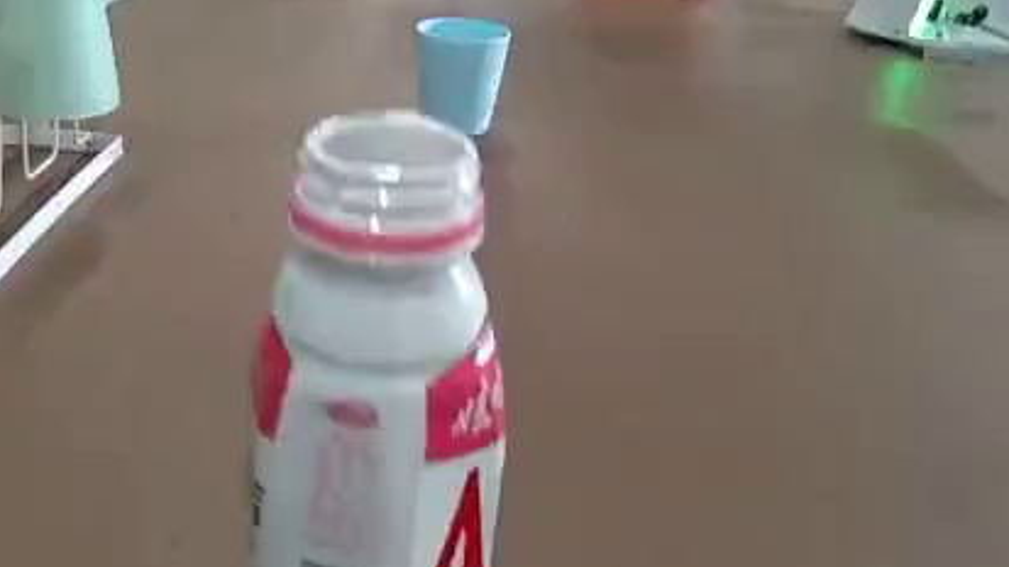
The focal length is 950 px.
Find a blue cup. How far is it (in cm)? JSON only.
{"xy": [465, 52], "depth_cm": 74.3}
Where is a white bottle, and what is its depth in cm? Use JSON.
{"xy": [377, 370], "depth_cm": 19.5}
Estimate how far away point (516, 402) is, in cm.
46.0
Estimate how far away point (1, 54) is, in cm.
52.5
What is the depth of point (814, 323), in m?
0.547
